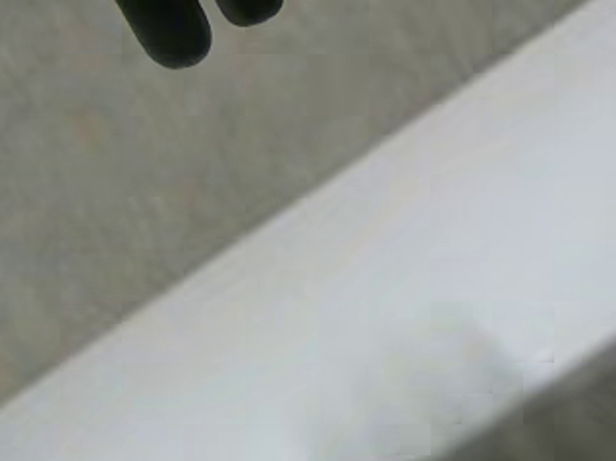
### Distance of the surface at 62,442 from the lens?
54.7 centimetres

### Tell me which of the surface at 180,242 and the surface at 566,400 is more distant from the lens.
the surface at 180,242

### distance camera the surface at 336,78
65.5 centimetres

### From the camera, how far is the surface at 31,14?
59.6 centimetres

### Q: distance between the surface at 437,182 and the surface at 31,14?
33.1 centimetres

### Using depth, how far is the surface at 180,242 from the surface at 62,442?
18.8 centimetres

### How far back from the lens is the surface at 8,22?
59.5 centimetres

